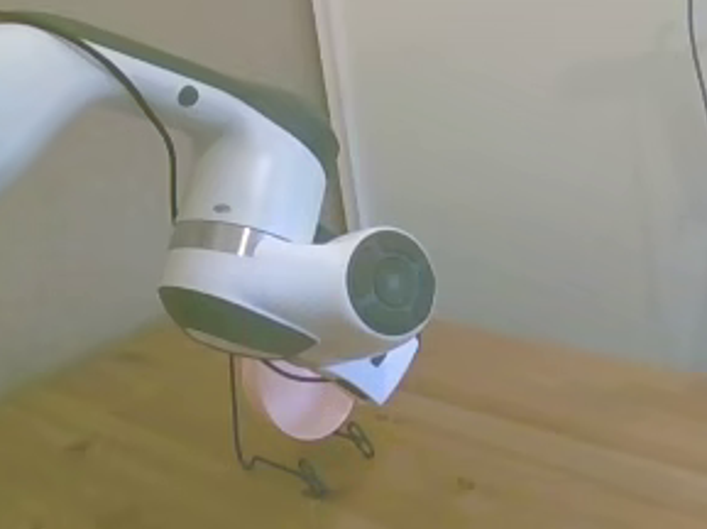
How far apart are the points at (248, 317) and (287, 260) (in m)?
0.044
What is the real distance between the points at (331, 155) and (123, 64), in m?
0.165
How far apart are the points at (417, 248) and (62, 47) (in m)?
0.252
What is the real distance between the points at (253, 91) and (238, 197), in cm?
7.2
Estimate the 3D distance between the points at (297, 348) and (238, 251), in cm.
7.8
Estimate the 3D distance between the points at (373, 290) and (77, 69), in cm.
22.1
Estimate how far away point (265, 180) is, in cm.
63.2
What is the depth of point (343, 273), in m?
0.603
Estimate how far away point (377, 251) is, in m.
0.613
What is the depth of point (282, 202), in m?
0.633
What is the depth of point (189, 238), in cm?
62.2
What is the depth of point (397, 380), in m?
0.763
